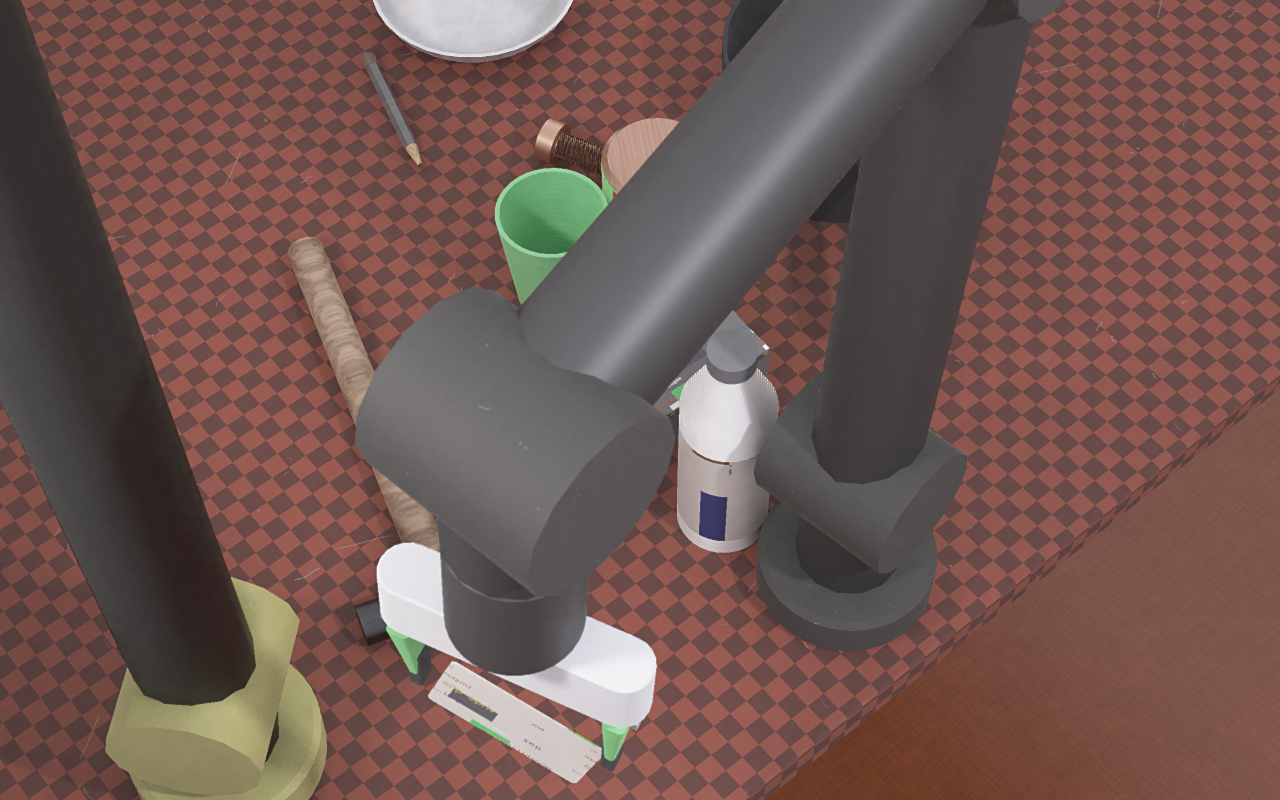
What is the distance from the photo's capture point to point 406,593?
0.980m

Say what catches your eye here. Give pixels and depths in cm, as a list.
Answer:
- cup [544, 221]: 149.4 cm
- pencil [392, 106]: 159.6 cm

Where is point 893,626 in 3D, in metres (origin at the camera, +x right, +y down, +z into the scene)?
(0.156, 0.140, 1.344)

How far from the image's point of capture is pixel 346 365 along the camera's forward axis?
145.1cm

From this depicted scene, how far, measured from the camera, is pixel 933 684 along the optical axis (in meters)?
2.240

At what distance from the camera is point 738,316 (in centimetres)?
145.6

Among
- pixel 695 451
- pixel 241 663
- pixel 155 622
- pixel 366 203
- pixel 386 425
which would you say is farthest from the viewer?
pixel 366 203

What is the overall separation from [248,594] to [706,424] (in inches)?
11.15

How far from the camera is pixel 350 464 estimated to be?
1.437 metres

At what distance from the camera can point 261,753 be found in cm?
121.2

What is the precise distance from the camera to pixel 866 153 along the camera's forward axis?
1.057m

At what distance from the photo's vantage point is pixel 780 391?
1469 mm

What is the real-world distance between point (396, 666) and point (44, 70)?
608mm

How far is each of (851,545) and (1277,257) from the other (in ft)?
1.513

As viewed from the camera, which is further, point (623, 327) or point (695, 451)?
point (695, 451)

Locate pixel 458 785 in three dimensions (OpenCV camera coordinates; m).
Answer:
(-0.109, 0.232, 1.312)

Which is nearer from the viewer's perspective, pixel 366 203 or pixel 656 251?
pixel 656 251

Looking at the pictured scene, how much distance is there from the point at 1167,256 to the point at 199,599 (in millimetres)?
755
